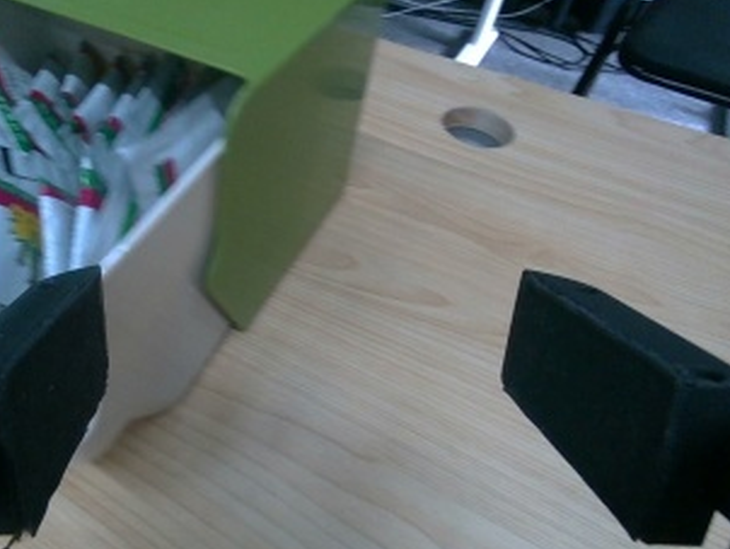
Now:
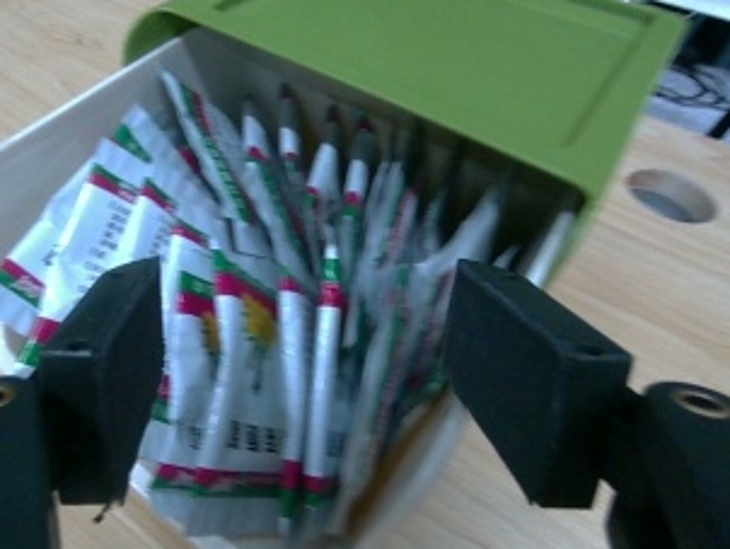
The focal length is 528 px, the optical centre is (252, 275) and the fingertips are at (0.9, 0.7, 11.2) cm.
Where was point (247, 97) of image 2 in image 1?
[49, 55]
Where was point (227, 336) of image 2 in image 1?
out of view
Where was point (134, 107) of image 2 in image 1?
out of view
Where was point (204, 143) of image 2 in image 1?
out of view
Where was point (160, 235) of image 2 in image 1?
out of view
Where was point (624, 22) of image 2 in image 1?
out of view
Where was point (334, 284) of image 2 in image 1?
[89, 188]
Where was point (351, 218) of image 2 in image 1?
[103, 135]
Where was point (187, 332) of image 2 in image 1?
out of view
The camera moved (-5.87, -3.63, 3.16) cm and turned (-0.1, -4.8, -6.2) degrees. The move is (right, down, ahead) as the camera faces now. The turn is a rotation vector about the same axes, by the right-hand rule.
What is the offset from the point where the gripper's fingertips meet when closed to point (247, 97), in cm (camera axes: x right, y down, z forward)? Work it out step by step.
Same point in image 1: (49, 55)
Lens distortion: small
With the camera's turn undone = (49, 55) rotated by (0.1, 4.8, 6.2) degrees = (122, 42)
Disparity in x = 122 − 247 = -125 px
Pixels from centre = 122 − 252 = -130 px
Depth = (focal length × move right − pixels from centre × move ahead) ÷ disparity = (528 × (-5.87) − (-130) × 3.16) ÷ (-125) = (-3099.36 − (-410.8)) ÷ (-125) = -2688.56 ÷ (-125) = 21.5 cm
Right of the camera = (x − centre x) × depth ÷ focal length = (247 − 252) × 21.5 ÷ 528 = -0.2 cm
Down from the camera = (y − centre y) × depth ÷ focal length = (97 − 275) × 21.5 ÷ 528 = -7.2 cm
Offset = (right, down, depth) − fingertips = (-0.2, -7.2, 21.5) − (0.9, 0.7, 11.2) = (-1.1, -7.9, 10.3) cm
If I closed now, would that point be between the fingertips? no
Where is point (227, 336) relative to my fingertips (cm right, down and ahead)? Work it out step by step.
Same point in image 1: out of view, so can't triangulate
Depth by eye ≈ 13.9 cm
Right of the camera = (x − centre x) × depth ÷ focal length = (227 − 252) × 13.9 ÷ 528 = -0.7 cm
Down from the camera = (y − centre y) × depth ÷ focal length = (336 − 275) × 13.9 ÷ 528 = 1.6 cm
Offset = (right, down, depth) − fingertips = (-0.7, 1.6, 13.9) − (0.9, 0.7, 11.2) = (-1.6, 0.9, 2.7) cm
If I closed now, would that point be between the fingertips? no
